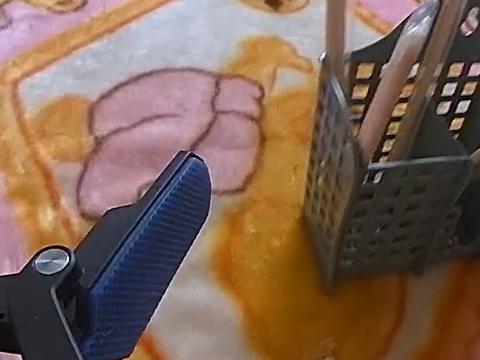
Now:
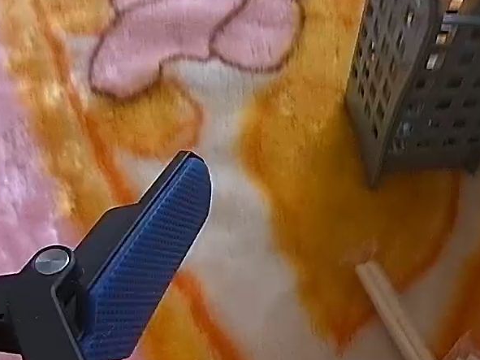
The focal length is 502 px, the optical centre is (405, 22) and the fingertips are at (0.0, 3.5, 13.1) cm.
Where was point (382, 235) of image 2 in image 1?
[338, 334]
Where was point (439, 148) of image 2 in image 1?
[385, 258]
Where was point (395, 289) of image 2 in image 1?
out of view
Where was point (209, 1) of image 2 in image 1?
[178, 126]
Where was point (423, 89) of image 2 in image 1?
[361, 217]
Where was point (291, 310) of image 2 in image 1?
out of view
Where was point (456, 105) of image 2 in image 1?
[393, 225]
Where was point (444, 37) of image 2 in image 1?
[371, 181]
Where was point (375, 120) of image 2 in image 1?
[326, 238]
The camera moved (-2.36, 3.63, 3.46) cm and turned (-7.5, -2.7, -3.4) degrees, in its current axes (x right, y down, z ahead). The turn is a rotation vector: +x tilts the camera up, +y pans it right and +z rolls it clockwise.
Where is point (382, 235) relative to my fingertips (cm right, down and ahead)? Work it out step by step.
Same point in image 1: (338, 334)
Lens distortion: too large to triangulate
Depth by eye ≈ 22.4 cm
Right of the camera ≈ -1.1 cm
Down from the camera ≈ 10.1 cm
From the fingertips = (right, down, depth) - fingertips = (-1.1, 10.1, 22.4) - (0.0, 3.5, 13.1) = (-1.1, 6.6, 9.3) cm
If I closed now, would that point be between the fingertips? no
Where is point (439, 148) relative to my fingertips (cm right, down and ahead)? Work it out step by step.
Same point in image 1: (385, 258)
Lens distortion: too large to triangulate
Depth by eye ≈ 25.1 cm
Right of the camera = (x - centre x) · depth / focal length = (439 - 405) · 25.1 / 502 = 1.7 cm
Down from the camera = (y - centre y) · depth / focal length = (148 - 22) · 25.1 / 502 = 6.3 cm
From the fingertips = (right, down, depth) - fingertips = (1.7, 6.3, 25.1) - (0.0, 3.5, 13.1) = (1.7, 2.8, 12.0) cm
If I closed now, would that point be between the fingertips? no
